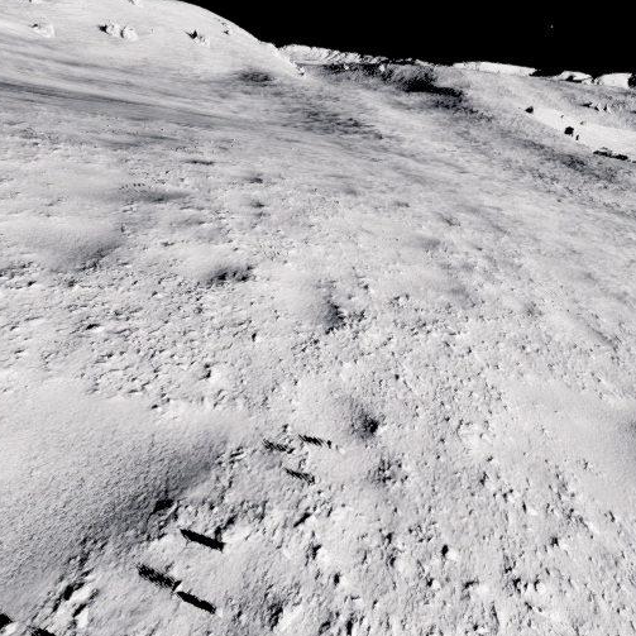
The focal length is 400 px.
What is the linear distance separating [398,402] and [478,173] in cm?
3157

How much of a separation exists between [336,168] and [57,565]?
10721 mm

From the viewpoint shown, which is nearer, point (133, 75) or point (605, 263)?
point (605, 263)

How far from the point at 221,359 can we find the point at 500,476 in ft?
6.90

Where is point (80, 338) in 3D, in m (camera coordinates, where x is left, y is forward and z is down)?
(1.57, 2.74, 0.14)

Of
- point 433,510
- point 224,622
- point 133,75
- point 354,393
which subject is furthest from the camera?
point 133,75

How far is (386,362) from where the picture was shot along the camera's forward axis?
347 centimetres

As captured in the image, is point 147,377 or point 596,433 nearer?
point 147,377

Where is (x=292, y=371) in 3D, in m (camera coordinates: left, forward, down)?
(0.18, 3.04, 0.40)

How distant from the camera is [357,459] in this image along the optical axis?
2494 mm

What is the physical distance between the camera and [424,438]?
111 inches

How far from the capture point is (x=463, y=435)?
295 centimetres

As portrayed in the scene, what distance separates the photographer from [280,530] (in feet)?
6.53

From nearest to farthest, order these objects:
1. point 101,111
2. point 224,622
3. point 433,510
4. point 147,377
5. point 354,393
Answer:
point 224,622 < point 433,510 < point 147,377 < point 354,393 < point 101,111

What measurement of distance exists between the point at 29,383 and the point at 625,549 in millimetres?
3735

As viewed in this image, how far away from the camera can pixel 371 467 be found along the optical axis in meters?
2.47

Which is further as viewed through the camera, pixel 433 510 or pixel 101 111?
pixel 101 111

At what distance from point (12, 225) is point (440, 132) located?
270 feet

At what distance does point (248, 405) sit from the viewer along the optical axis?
263 centimetres

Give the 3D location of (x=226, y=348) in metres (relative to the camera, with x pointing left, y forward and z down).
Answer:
(0.68, 3.05, 0.23)

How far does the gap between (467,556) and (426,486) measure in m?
0.44

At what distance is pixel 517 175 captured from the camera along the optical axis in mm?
43419

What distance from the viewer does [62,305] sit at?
9.74ft
